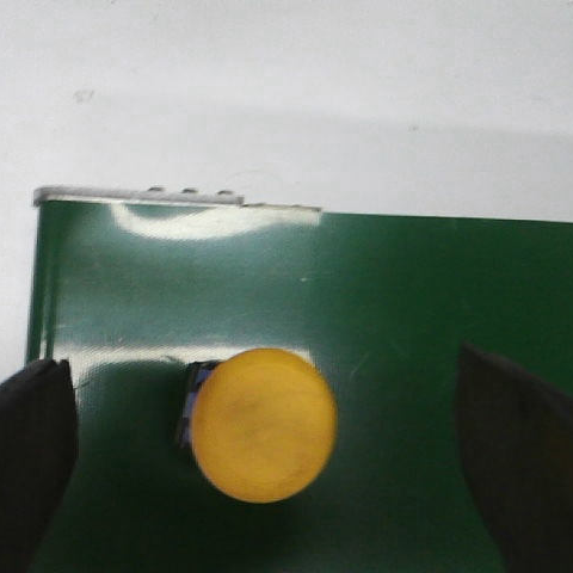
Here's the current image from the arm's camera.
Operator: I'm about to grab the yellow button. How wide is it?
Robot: 3.9 cm
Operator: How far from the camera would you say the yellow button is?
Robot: 15.5 cm
